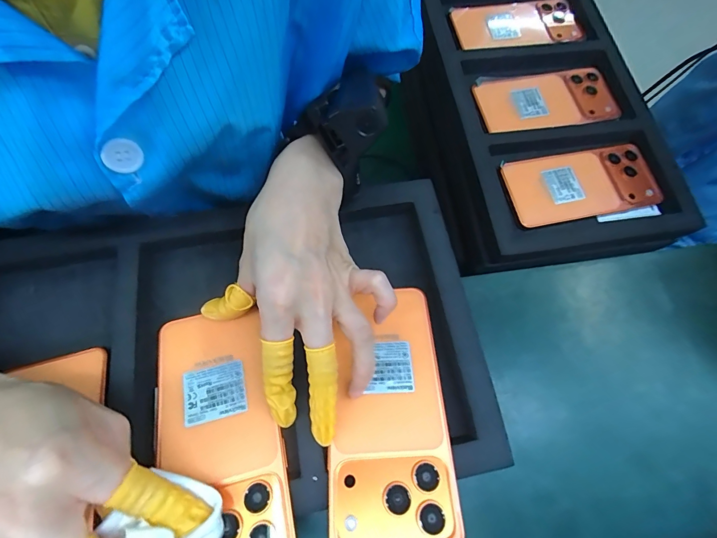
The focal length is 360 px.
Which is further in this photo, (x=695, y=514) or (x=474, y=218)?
(x=474, y=218)

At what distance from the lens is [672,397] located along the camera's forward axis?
0.944 feet

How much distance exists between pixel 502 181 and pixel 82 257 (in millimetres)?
390

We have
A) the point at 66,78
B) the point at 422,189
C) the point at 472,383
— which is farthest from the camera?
the point at 422,189

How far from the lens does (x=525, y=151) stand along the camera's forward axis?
1.268 ft

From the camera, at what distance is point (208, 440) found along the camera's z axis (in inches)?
8.94

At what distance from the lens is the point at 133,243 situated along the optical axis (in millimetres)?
271

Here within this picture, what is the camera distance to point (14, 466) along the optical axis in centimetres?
15.4

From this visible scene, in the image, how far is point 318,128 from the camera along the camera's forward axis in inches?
9.28

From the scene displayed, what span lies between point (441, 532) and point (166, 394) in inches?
7.50

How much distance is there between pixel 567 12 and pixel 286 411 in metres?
0.54

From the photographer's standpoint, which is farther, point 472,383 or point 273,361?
point 472,383

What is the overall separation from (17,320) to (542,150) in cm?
50.3

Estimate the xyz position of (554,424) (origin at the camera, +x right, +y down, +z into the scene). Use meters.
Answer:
(0.148, 0.118, 0.269)

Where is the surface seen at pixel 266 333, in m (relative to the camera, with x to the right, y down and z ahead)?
(-0.055, 0.038, 0.212)

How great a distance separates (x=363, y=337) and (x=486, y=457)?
0.382 ft

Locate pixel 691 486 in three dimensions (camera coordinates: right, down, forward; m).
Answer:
(0.242, 0.158, 0.259)

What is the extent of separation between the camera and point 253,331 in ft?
0.85

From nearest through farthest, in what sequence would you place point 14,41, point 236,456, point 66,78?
point 14,41, point 66,78, point 236,456

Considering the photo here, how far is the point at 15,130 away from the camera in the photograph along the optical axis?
0.17 m

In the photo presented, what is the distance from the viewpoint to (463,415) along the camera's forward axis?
0.25m

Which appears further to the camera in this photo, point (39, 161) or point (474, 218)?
point (474, 218)

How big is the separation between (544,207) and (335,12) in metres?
0.28
